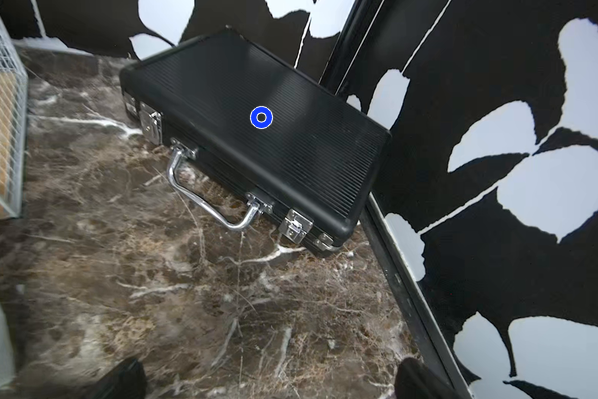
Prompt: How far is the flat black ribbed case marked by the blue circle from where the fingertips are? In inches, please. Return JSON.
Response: {"answer_in": 10.5}

